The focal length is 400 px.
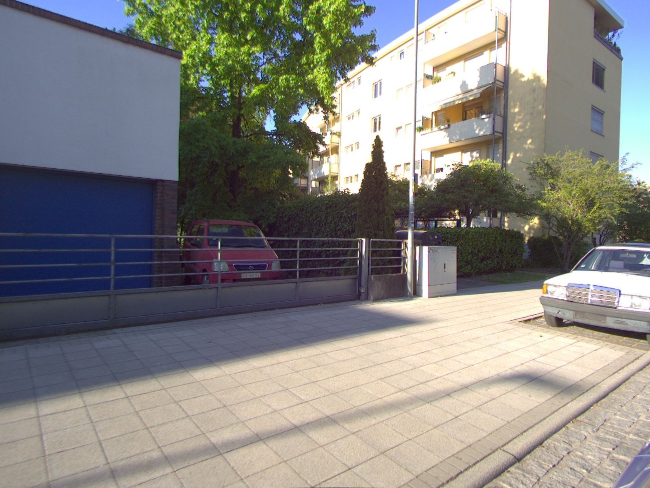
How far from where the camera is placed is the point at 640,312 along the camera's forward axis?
541cm

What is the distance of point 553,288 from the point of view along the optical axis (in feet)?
21.4

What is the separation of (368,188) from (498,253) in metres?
6.98

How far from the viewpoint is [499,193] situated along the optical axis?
13329 millimetres

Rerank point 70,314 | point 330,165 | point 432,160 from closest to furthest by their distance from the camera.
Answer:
1. point 70,314
2. point 432,160
3. point 330,165

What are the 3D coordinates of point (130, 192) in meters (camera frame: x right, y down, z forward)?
(-3.98, -1.02, 8.40)

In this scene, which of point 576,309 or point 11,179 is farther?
point 11,179

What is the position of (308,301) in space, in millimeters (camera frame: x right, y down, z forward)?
(-293, 1029, 7568)

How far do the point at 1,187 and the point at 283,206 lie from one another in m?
7.11

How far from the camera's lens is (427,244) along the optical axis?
8782 millimetres

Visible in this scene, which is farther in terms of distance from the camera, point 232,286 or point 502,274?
point 502,274

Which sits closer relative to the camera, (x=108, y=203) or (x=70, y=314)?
(x=70, y=314)

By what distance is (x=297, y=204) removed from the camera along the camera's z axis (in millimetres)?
12303

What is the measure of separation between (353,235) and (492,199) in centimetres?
605

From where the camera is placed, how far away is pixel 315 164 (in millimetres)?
43129

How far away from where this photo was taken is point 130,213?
8.41m

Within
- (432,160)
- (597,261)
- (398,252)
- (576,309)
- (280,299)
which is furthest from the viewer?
(432,160)

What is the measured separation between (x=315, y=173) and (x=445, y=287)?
33.3 meters

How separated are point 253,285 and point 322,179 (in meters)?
36.4

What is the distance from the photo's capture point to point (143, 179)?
8532mm

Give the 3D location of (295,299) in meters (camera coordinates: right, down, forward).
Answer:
(-0.53, 0.98, 7.40)

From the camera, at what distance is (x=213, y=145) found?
37.9ft

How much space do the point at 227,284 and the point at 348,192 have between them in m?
5.22
